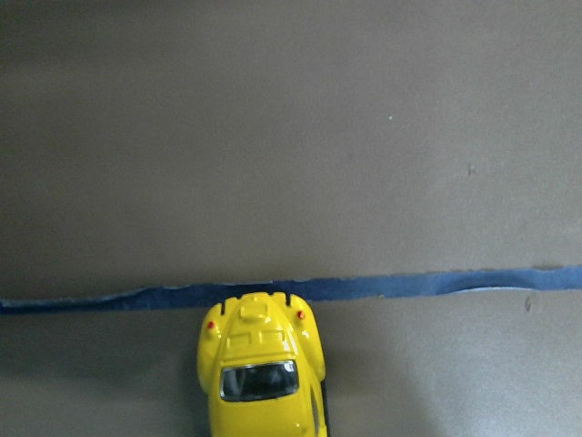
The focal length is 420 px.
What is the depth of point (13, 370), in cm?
17.3
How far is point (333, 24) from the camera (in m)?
0.147
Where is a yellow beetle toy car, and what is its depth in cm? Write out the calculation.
Pixel: (261, 364)
Opposite edges: (197, 368), (323, 363)
Apparent size = sqrt((323 - 197)**2 + (368 - 363)**2) = 126 px
Physical size ~ 4.5 cm
Depth = focal length * physical size / apparent size = 420 * 4.5 / 126 = 15.0 cm
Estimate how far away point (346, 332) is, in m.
0.174
